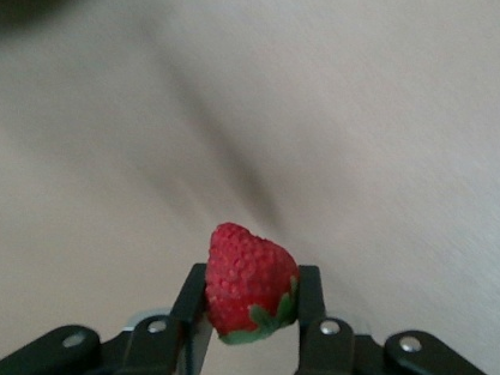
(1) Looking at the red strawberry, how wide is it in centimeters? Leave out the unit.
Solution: 2.7
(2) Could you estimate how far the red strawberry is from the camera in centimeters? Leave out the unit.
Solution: 13.6
